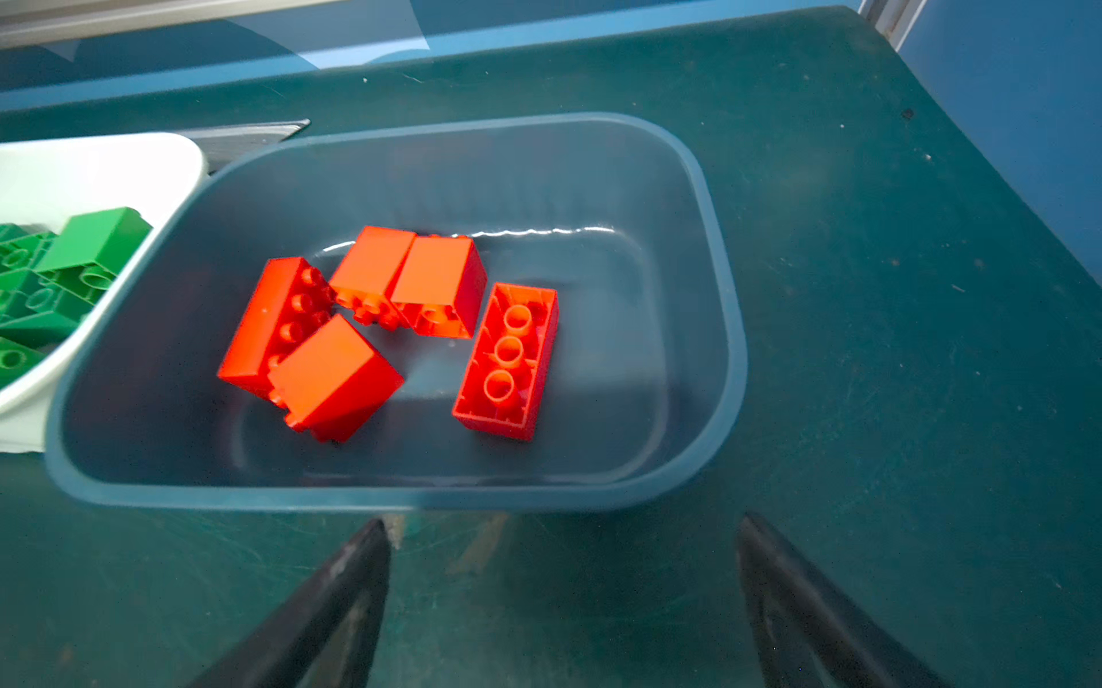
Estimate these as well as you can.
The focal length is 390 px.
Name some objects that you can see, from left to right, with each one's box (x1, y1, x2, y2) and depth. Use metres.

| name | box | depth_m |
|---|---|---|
| blue-gray plastic bin | [46, 114, 747, 511] | 0.215 |
| red toy brick | [218, 257, 333, 399] | 0.192 |
| red toy brick | [269, 315, 404, 441] | 0.165 |
| red toy brick | [330, 226, 416, 331] | 0.189 |
| red toy brick | [392, 237, 487, 339] | 0.183 |
| red toy brick | [453, 283, 558, 441] | 0.173 |

